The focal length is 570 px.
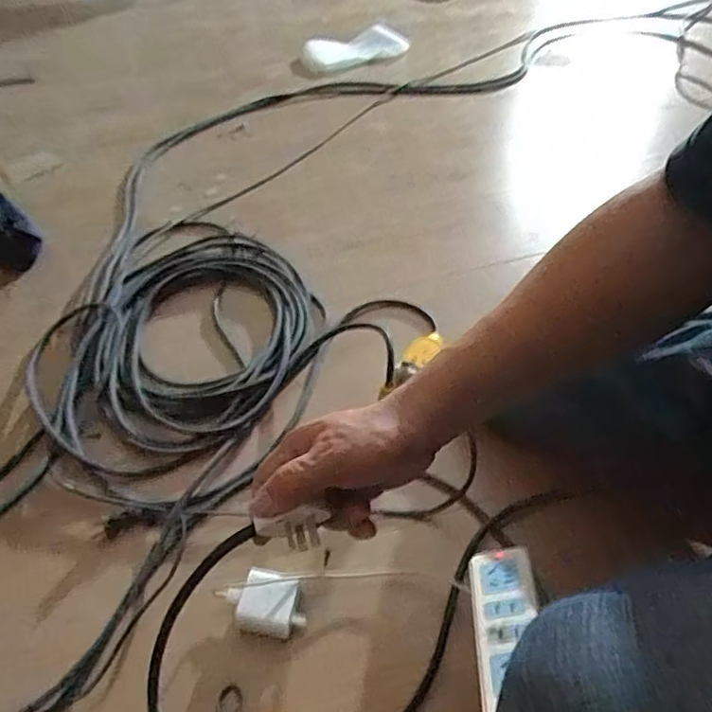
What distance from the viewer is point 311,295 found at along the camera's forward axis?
0.982m

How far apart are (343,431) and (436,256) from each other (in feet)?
2.442

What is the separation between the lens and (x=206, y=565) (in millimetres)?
419

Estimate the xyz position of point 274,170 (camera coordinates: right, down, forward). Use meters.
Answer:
(-0.185, -0.418, 1.293)

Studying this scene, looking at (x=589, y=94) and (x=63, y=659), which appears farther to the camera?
(x=589, y=94)

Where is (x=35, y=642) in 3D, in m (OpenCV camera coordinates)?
(-0.342, 0.305, 0.610)

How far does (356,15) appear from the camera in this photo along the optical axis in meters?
2.059

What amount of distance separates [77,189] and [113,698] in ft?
3.637

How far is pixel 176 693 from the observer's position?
1.883 ft

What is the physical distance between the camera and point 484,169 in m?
1.315

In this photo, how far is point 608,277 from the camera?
0.383 m

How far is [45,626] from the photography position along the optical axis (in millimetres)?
622

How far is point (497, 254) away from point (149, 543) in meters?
0.753

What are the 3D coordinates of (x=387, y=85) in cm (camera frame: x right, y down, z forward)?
(8.7, -74.0, 156.6)

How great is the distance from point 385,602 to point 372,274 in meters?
0.572

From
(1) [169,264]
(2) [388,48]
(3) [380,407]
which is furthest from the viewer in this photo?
(2) [388,48]

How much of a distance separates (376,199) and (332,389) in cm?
52.1

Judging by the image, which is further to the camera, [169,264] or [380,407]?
[169,264]

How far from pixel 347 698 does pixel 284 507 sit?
0.320m

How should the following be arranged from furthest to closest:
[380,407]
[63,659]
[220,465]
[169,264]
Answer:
[169,264]
[220,465]
[63,659]
[380,407]

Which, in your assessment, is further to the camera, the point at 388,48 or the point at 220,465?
the point at 388,48

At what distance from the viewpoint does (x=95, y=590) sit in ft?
2.115

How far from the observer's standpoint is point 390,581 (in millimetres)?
629
